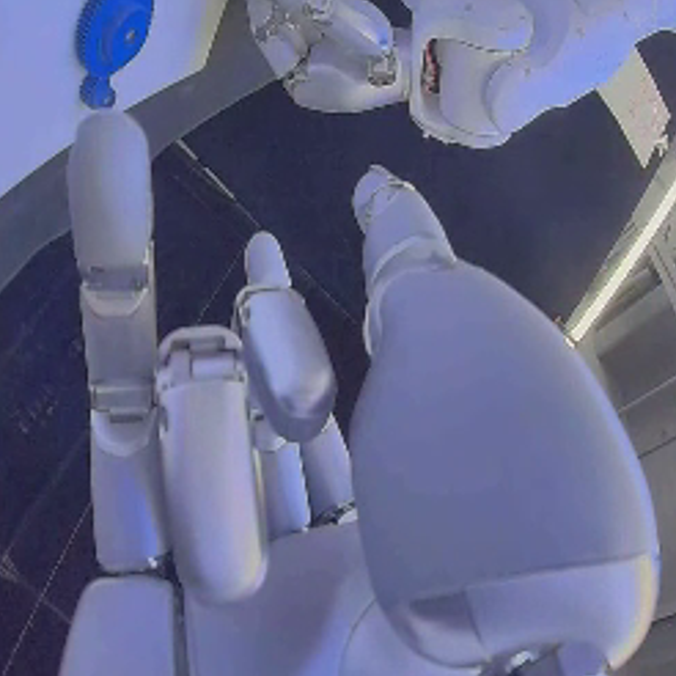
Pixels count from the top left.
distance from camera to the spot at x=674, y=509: 1.920 m.
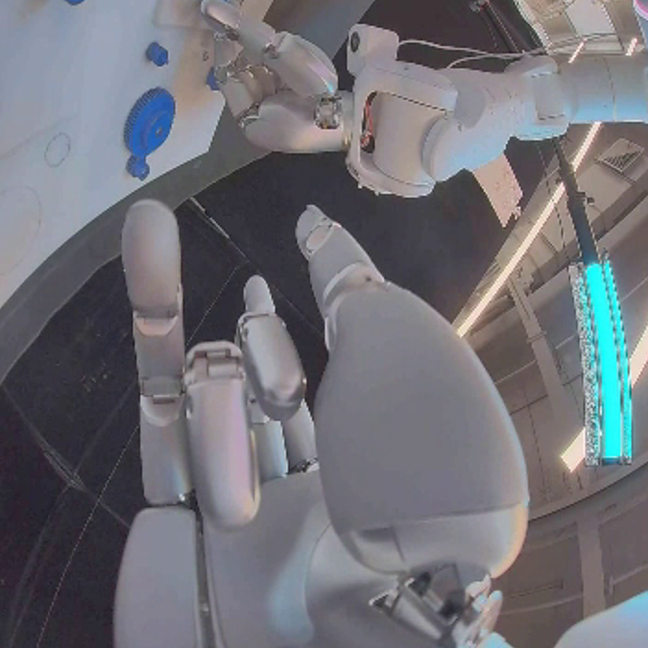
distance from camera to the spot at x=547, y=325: 2.235 m.
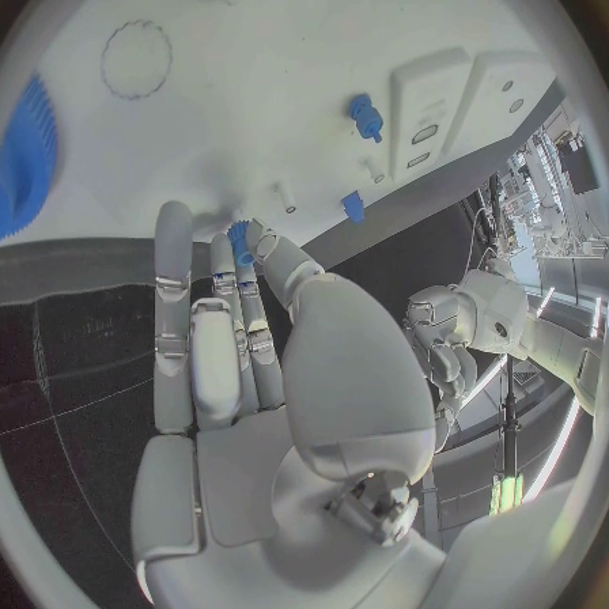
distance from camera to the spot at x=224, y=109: 0.053 m.
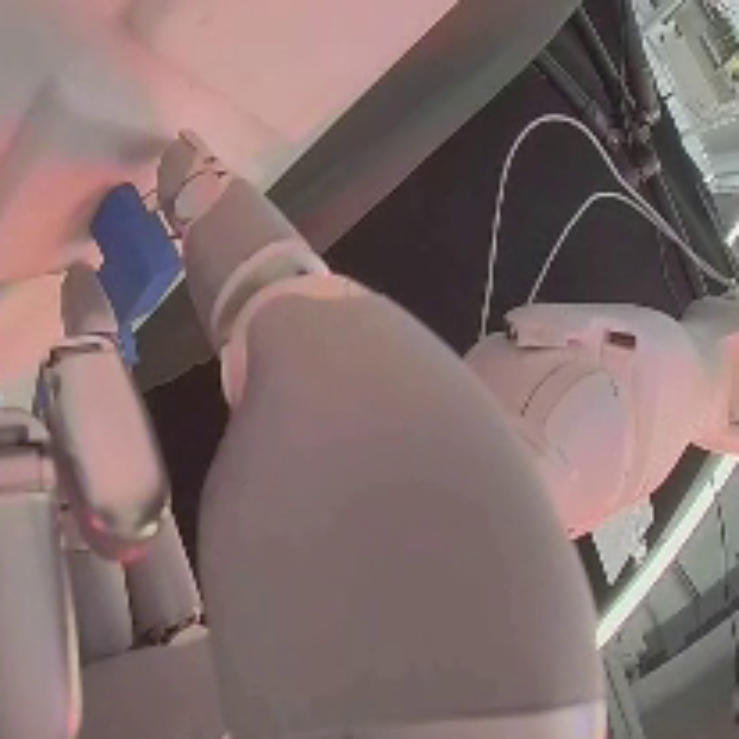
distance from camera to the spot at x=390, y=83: 0.248 m.
